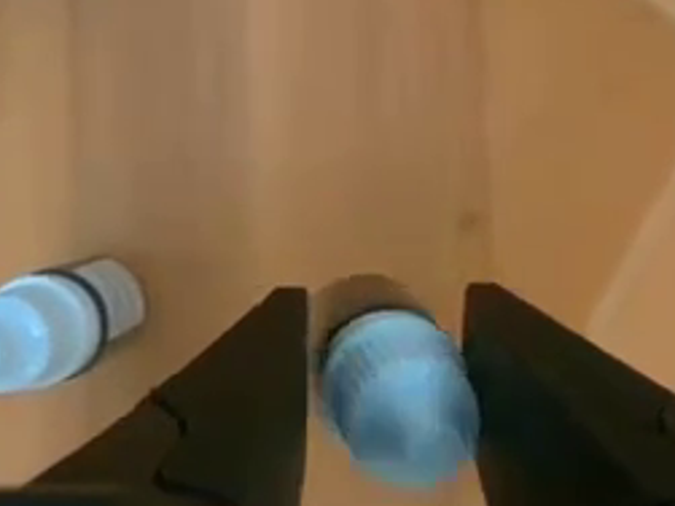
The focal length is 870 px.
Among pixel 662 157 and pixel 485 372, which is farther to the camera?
pixel 662 157

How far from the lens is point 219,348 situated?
3.41 inches

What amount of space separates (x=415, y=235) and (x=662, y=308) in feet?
0.151

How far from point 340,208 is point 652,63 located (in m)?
0.062

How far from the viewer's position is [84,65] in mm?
167

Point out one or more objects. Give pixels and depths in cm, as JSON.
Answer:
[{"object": "blue-capped food coloring bottle", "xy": [393, 396], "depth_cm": 9.5}]

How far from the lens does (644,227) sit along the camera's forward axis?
0.520 ft

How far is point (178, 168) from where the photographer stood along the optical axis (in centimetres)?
16.7

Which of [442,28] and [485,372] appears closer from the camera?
[485,372]

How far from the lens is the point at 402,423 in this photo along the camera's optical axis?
0.308ft

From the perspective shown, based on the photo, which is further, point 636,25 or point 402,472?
point 636,25

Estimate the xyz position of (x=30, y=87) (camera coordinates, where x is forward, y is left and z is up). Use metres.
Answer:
(0.169, 0.061, 0.033)

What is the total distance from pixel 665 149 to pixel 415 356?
84 mm

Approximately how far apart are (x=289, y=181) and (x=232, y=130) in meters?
0.015

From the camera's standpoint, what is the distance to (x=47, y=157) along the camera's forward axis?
0.170 metres

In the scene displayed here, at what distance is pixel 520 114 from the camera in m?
0.159

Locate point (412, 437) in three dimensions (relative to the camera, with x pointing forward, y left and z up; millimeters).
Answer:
(94, -8, -19)

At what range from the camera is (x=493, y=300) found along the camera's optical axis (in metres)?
0.102
